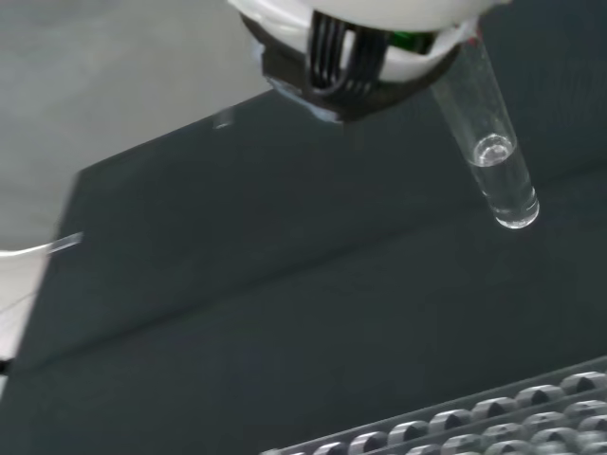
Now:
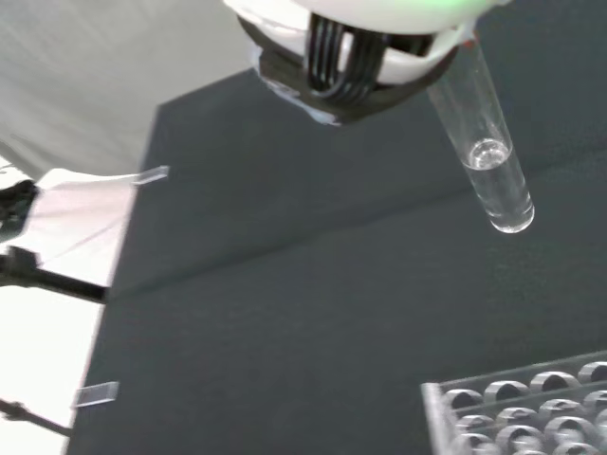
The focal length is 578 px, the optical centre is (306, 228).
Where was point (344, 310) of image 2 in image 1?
[233, 373]
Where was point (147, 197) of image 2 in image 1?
[60, 265]
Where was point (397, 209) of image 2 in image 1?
[285, 271]
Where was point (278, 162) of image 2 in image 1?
[182, 228]
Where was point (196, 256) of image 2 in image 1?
[100, 325]
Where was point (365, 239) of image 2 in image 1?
[255, 302]
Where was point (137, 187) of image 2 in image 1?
[48, 256]
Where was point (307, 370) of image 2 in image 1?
[196, 435]
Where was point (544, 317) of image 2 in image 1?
[403, 372]
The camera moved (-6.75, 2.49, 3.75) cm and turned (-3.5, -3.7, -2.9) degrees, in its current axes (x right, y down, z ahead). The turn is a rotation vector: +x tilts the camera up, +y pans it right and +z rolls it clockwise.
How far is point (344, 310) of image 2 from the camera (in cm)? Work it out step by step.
Same point in image 1: (233, 373)
Lens distortion: small
With the camera's turn undone = (233, 373) rotated by (3.5, 3.7, 2.9) degrees = (265, 332)
Shift in x = 265 - 344 = -79 px
Pixels from centre = 265 - 306 = -41 px
Depth = (focal length * move right - pixels from centre * move ahead) / shift = (578 * (-6.75) - (-41) * 3.75) / (-79) = (-3901.5 - (-153.75)) / (-79) = -3747.75 / (-79) = 47.4 cm
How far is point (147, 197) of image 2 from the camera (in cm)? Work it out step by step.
Same point in image 1: (60, 265)
Lens distortion: small
With the camera's turn undone = (60, 265) rotated by (3.5, 3.7, 2.9) degrees = (103, 218)
Shift in x = 103 - 147 = -44 px
Pixels from centre = 103 - 306 = -203 px
Depth = (focal length * move right - pixels from centre * move ahead) / shift = (578 * (-6.75) - (-203) * 3.75) / (-44) = (-3901.5 - (-761.25)) / (-44) = -3140.25 / (-44) = 71.4 cm
